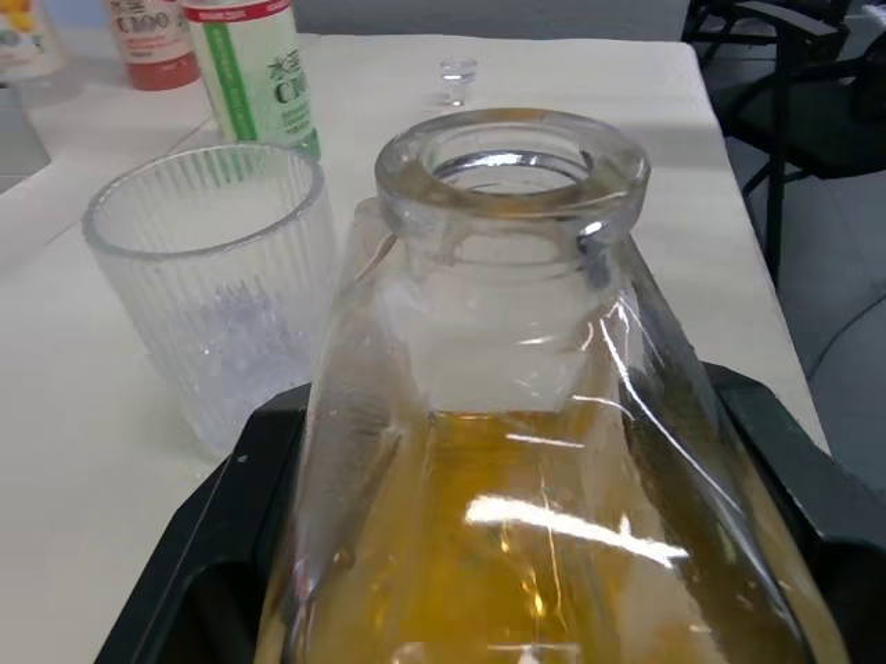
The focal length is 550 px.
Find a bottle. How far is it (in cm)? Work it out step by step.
Position in the image: (244, 40)
Opposite edges: (206, 87), (302, 69)
Apparent size = √((302 - 206)² + (87 - 69)²) = 98 px
Physical size ≈ 5.7 cm
Distance from the camera = focal length · physical size / apparent size = 550 · 5.7 / 98 = 32.0 cm
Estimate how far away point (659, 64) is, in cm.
49.5
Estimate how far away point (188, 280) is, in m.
0.140
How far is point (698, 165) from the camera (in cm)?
35.1
